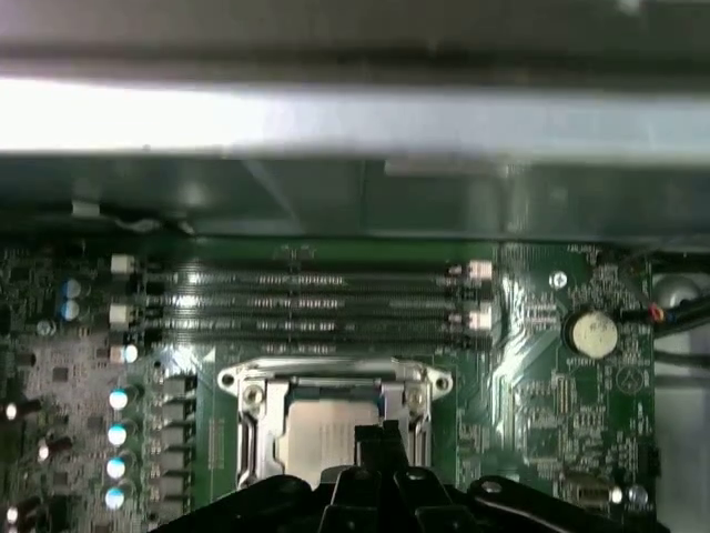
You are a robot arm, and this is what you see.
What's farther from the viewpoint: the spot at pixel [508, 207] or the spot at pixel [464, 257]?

the spot at pixel [464, 257]

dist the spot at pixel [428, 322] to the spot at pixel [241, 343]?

~0.083 m

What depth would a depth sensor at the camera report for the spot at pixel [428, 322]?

~0.193 m

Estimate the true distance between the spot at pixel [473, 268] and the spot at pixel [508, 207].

~0.053 m

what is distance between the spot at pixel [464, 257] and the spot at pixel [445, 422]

~0.073 m

